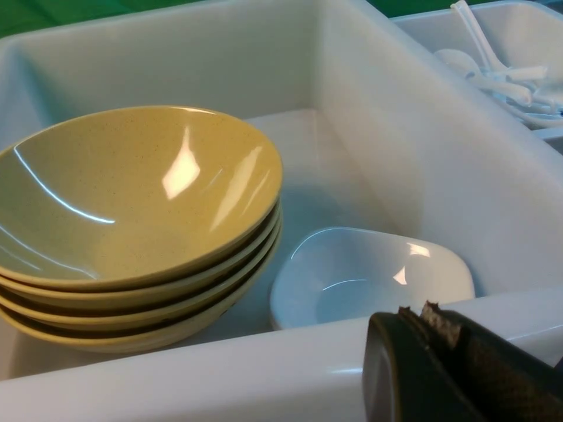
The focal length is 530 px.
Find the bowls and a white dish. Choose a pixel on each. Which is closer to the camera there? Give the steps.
Bowls: pixel (122, 216), depth ≈ 46.2 cm
White dish: pixel (368, 275), depth ≈ 40.2 cm
Compare the depths: 40.2 < 46.2
Answer: white dish
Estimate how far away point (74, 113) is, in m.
0.66
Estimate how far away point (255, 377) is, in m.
0.20
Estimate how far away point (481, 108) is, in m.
0.35
